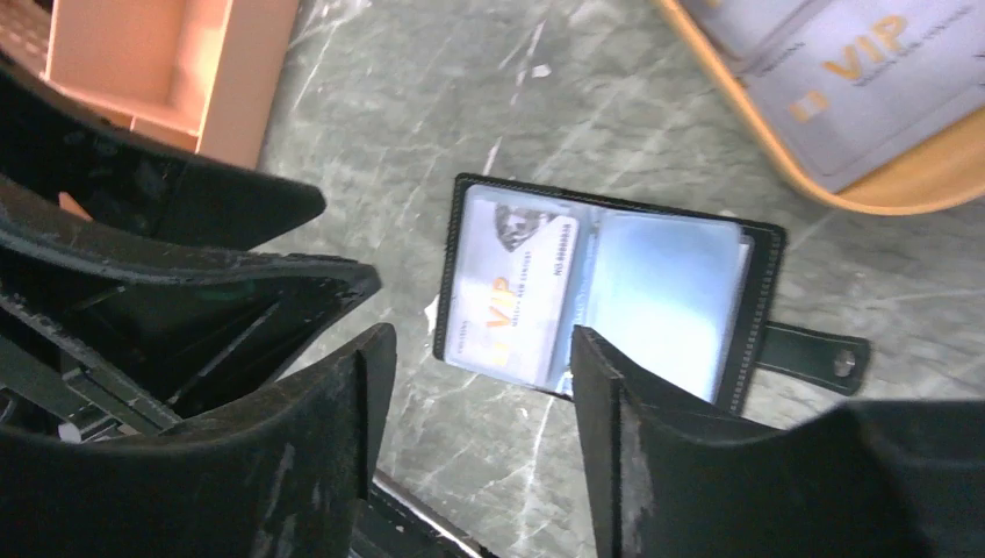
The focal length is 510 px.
[request] Locate the white VIP credit card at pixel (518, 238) relative to the gripper fingertips. Express the answer as x, y, z in centimeters on the camera axes x right, y down, z forward.
[reply] (1.4, -3.7, 9.8)
